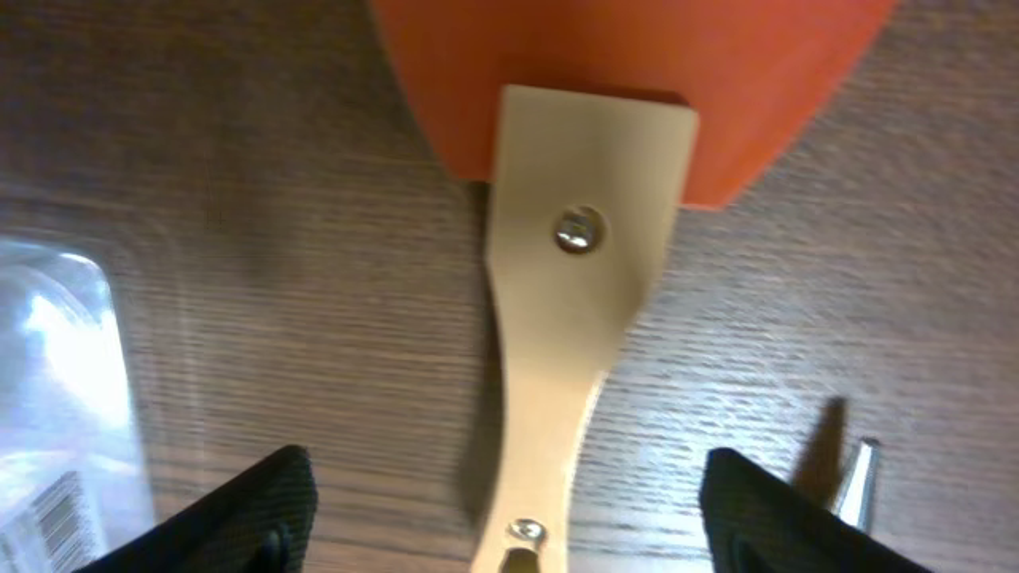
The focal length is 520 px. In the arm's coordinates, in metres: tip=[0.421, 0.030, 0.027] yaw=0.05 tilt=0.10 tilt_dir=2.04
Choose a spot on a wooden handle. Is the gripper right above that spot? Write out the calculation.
Wooden handle: at (593, 159)
Spot straight below the gripper: (508, 410)
Error right in the image ≈ 0.015 m
Error up in the image ≈ 0.054 m
Image right, in the arm's axes = (cos(yaw), sin(yaw)) = (cos(0.05), sin(0.05)) = (0.999, 0.050)
Image up, in the arm's axes = (-sin(yaw), cos(yaw)) = (-0.050, 0.999)
Move = error right * image right + error up * image up = 0.015 * (0.999, 0.050) + 0.054 * (-0.050, 0.999) = (0.012, 0.055) m
Goal = tip + move = (0.421, 0.030) + (0.012, 0.055) = (0.433, 0.085) m
Distance to move = sqrt(0.012^2 + 0.055^2) = 0.056 m
Lined up (within 0.02 m)? 0.056 >= 0.02, so no
